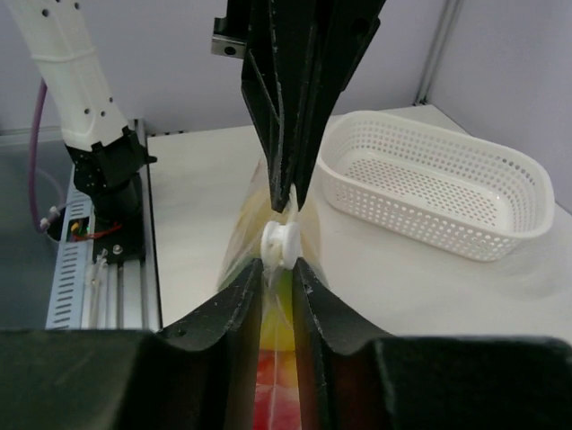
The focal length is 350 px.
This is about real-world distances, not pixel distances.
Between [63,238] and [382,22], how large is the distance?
2.535ft

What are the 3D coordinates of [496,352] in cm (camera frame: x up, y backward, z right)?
(-1.3, -3.3, 2.0)

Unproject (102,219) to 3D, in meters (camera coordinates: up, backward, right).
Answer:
(-0.008, -0.529, -0.277)

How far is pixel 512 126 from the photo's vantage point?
719 mm

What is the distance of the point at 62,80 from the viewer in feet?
1.244

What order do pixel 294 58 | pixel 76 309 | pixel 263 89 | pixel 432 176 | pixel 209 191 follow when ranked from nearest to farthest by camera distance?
1. pixel 294 58
2. pixel 263 89
3. pixel 76 309
4. pixel 209 191
5. pixel 432 176

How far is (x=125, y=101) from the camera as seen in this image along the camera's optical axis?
741 millimetres

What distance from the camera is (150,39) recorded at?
0.677 metres

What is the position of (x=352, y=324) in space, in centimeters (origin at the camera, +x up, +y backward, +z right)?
(-2.6, -8.4, 1.6)

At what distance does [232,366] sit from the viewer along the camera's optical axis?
0.063 m

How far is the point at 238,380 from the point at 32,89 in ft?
2.660

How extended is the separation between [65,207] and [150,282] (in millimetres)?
224

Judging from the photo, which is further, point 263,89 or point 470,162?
point 470,162

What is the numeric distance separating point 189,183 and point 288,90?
511 millimetres

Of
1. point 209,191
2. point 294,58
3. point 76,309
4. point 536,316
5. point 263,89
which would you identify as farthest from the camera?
point 209,191

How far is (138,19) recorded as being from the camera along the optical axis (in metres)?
0.648

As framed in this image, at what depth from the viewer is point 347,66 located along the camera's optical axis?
0.479 ft

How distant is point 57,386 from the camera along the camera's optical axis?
0.030m

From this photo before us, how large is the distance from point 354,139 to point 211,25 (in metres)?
0.361

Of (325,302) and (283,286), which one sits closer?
(325,302)

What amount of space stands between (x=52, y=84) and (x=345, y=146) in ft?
1.556

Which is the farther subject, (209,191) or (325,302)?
(209,191)

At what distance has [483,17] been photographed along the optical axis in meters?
0.740
